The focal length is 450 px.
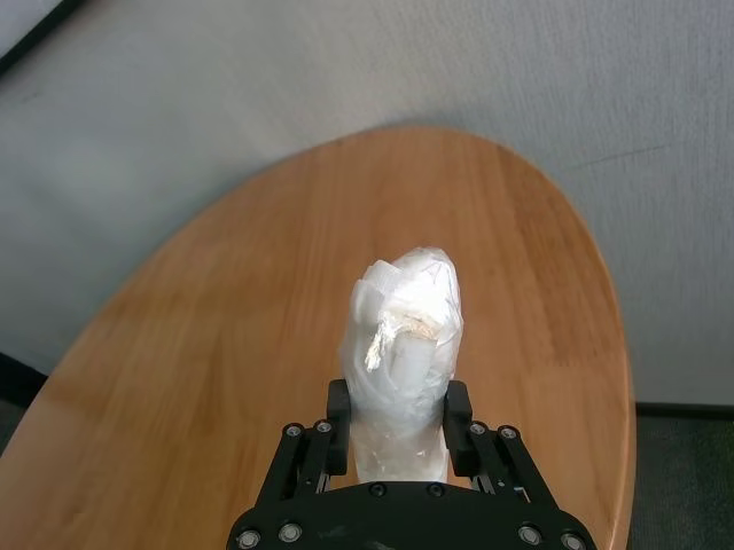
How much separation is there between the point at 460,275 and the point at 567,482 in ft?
0.47

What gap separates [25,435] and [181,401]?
9.36 inches

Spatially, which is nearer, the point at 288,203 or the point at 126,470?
the point at 126,470

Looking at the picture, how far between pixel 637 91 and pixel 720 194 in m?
0.16

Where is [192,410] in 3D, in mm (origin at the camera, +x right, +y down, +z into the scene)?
(-140, 106, 360)

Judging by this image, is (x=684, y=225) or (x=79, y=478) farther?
(x=684, y=225)

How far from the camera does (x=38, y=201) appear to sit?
2.697 ft

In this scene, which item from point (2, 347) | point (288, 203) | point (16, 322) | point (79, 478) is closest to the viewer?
point (79, 478)

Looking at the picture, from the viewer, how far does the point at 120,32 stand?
482 mm

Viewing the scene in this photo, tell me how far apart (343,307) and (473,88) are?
25.3 cm

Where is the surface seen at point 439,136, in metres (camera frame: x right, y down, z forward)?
(0.067, -0.130, 0.415)

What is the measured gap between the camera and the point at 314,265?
15.57 inches

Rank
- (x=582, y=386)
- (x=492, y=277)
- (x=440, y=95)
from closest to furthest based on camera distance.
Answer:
(x=582, y=386) < (x=492, y=277) < (x=440, y=95)

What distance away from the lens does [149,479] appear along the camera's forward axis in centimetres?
33.6

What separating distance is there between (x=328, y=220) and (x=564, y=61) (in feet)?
0.82

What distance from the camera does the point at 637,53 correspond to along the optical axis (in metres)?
0.37

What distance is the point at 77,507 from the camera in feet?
1.18

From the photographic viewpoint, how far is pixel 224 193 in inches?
26.08

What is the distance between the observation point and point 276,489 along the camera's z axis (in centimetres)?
11.6

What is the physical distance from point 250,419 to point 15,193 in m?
0.80

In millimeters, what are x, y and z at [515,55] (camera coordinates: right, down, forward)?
(131, -196, 396)

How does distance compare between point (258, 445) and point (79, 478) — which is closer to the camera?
point (258, 445)

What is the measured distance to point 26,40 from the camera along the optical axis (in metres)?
0.49
